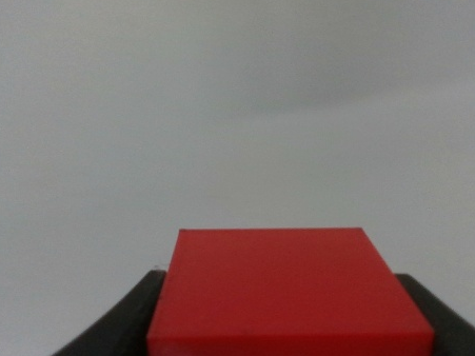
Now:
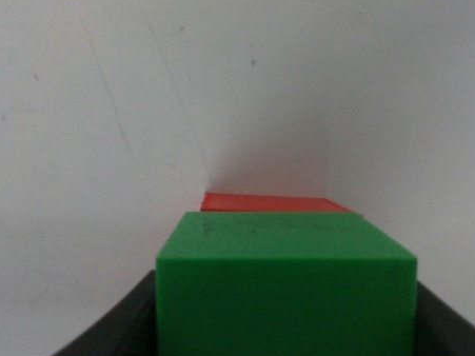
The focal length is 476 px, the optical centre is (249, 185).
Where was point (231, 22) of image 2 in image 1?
out of view
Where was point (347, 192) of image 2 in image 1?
out of view
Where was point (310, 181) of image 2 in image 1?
out of view
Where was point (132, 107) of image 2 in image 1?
out of view
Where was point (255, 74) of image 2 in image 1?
out of view
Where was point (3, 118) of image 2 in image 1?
out of view
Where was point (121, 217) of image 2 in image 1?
out of view
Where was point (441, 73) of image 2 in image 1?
out of view
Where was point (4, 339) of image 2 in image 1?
out of view
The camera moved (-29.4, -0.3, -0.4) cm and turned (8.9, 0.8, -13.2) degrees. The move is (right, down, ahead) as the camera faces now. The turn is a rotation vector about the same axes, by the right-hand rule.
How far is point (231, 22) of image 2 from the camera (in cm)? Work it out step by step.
In image 1: out of view, so can't triangulate
Depth ≈ 17.7 cm
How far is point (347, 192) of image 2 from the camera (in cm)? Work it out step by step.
In image 1: out of view, so can't triangulate
Depth ≈ 18.7 cm
